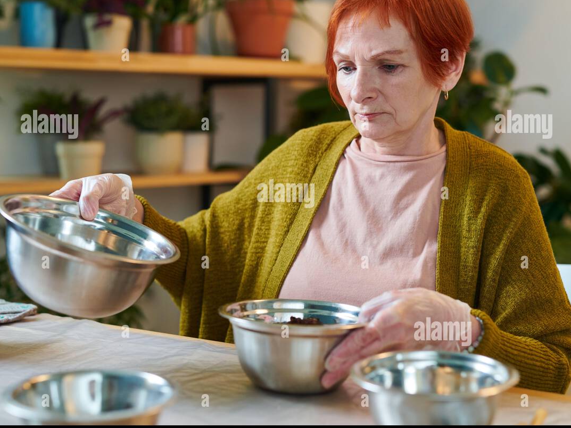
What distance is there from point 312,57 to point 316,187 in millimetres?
1682

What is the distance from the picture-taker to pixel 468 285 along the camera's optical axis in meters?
1.41

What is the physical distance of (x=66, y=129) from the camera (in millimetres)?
2545

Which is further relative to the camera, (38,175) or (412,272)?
(38,175)

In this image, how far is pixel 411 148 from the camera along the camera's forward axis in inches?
61.1

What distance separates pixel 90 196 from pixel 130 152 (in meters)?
1.71

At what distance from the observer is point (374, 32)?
1.42 metres

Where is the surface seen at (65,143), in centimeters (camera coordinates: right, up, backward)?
(-71, 23, -250)

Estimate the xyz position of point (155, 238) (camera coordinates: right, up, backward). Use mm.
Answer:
(-212, -40, -1262)

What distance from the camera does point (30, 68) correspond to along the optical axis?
2435 millimetres

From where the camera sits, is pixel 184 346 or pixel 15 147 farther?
pixel 15 147

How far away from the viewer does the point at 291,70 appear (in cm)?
302

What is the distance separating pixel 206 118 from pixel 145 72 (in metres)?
0.29

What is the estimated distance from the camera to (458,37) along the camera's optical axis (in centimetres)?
149

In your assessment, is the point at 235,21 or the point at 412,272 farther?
the point at 235,21

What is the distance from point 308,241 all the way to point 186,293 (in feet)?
1.02

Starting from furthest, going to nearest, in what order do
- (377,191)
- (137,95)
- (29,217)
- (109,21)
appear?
(137,95)
(109,21)
(377,191)
(29,217)

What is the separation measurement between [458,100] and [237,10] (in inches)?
41.4

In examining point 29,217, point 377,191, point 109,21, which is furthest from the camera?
point 109,21

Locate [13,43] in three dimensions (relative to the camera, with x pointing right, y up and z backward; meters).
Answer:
(-0.91, 0.57, -2.59)

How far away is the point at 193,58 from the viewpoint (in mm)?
2736

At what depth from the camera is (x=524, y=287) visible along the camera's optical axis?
4.42ft
